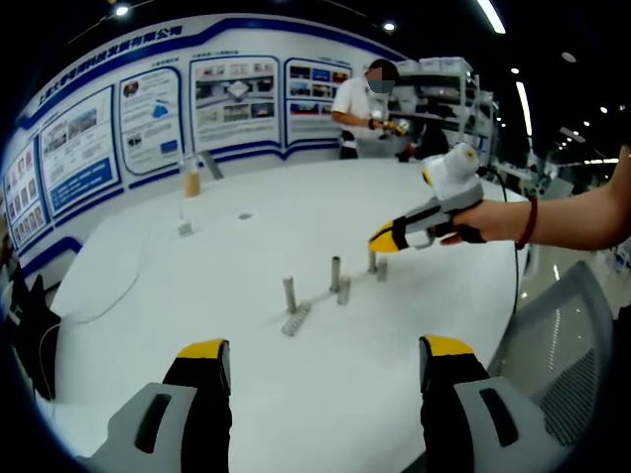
What distance separates the pins at pixel x=290, y=293 from the camera? [inches] Just the number. It may not be in the frame, in which case answer "N/A".
Answer:
9.9
how far apart the point at x=487, y=328 and the point at x=248, y=127
[inches] Just the number.
Answer:
93.0
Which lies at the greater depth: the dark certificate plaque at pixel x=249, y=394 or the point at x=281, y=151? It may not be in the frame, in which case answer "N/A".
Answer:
N/A
